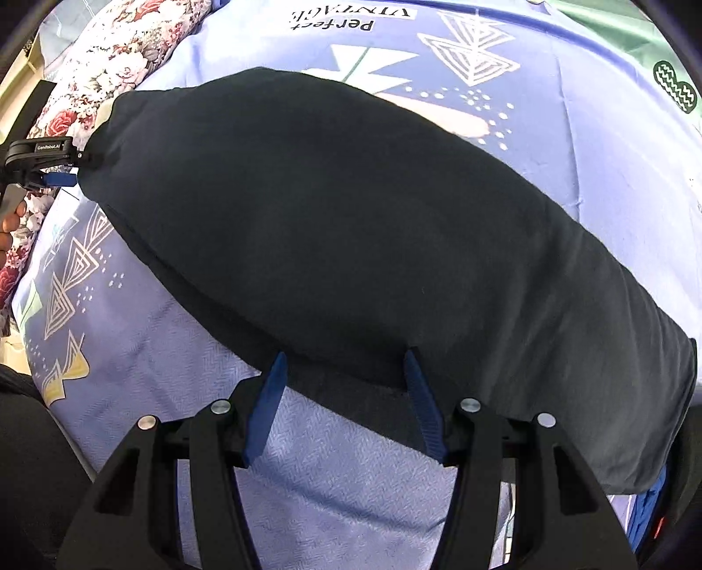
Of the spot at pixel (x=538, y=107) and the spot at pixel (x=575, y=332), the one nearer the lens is the spot at pixel (x=575, y=332).
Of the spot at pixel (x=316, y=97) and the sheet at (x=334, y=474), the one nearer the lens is the sheet at (x=334, y=474).
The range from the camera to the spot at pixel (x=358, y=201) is 13.3 cm.
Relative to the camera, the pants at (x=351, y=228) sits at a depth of 12.9 cm.
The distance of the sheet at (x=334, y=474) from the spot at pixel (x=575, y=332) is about 14.4 cm.
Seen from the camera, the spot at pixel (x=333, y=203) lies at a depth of 13.3 cm.
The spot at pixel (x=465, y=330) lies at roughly 11.4 cm from the camera.
